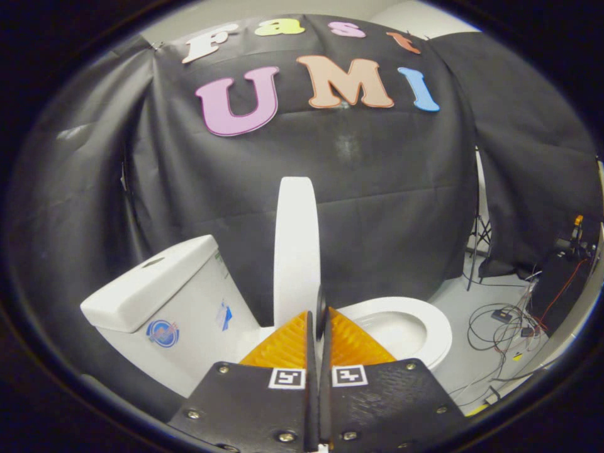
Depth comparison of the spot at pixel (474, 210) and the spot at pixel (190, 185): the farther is the spot at pixel (474, 210).
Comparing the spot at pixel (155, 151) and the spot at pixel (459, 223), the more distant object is the spot at pixel (459, 223).
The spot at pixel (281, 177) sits 694 mm from the camera.
